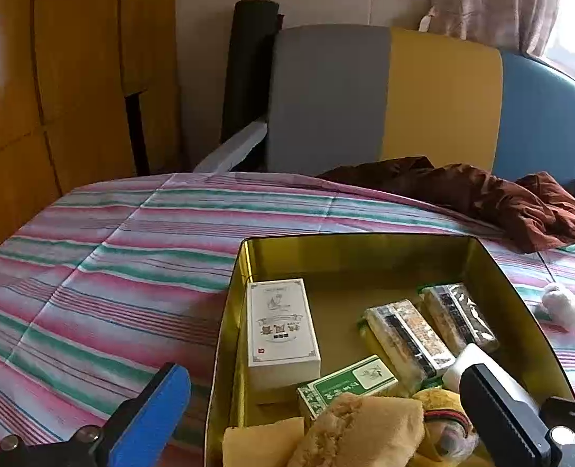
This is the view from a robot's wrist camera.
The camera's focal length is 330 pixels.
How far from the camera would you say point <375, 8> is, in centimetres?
100 cm.

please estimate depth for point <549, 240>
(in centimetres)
39 cm.

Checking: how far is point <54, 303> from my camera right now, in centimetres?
35 cm.

